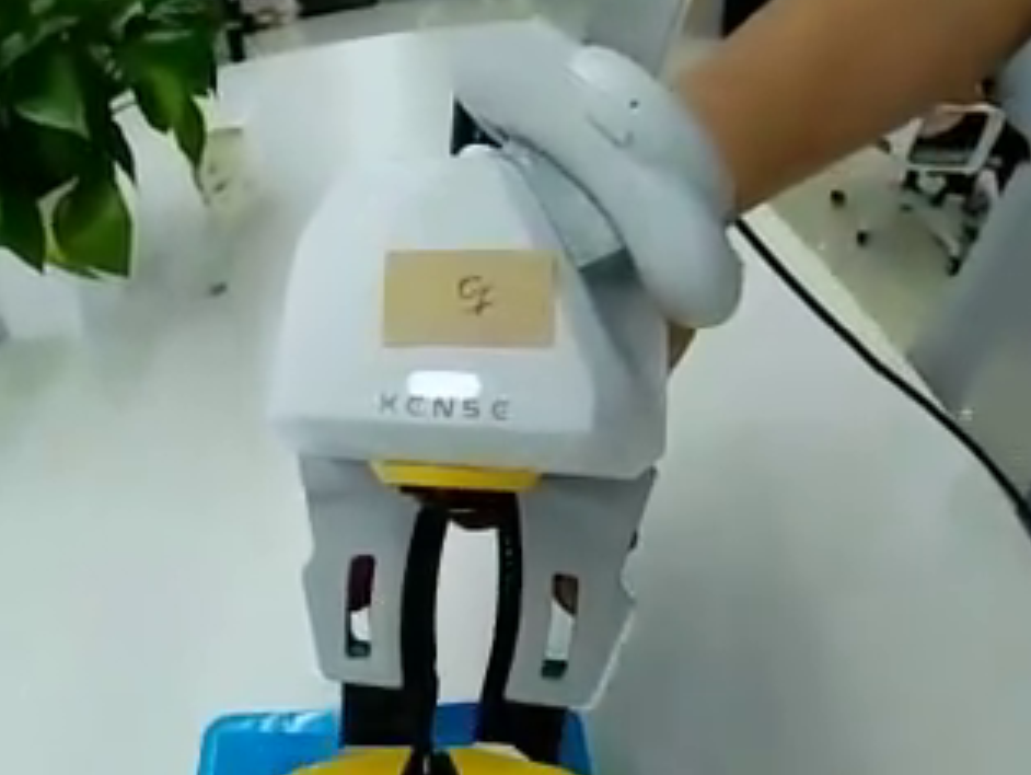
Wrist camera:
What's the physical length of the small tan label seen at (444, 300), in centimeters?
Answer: 2.4cm
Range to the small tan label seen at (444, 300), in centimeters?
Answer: 9.9cm
